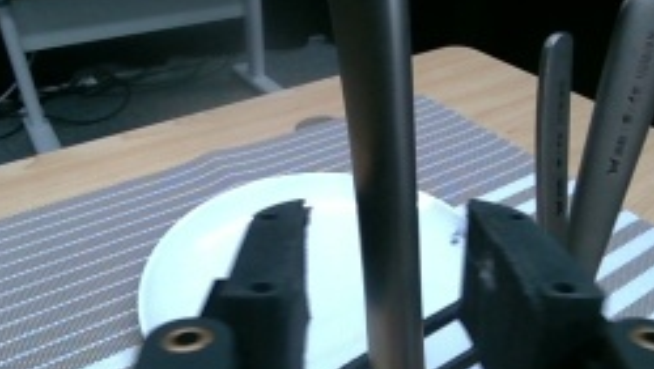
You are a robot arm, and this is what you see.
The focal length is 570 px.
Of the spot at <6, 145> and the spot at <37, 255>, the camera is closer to the spot at <37, 255>.
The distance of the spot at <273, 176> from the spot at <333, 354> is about 170 mm.
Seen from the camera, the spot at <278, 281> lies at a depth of 78 mm.
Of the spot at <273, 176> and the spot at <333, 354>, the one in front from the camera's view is the spot at <333, 354>.
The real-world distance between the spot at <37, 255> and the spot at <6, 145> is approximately 1542 mm.
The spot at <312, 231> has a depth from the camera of 362 mm.
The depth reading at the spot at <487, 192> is 410 mm.
